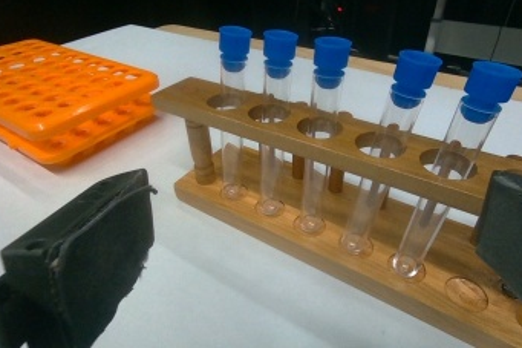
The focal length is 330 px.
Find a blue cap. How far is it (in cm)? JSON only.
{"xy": [233, 34], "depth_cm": 16.2}
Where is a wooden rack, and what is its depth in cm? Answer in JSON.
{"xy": [456, 299], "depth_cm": 16.6}
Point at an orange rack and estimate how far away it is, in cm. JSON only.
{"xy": [54, 98], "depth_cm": 29.4}
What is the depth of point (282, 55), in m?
0.15
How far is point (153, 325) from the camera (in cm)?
17.5
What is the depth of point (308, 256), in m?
0.20
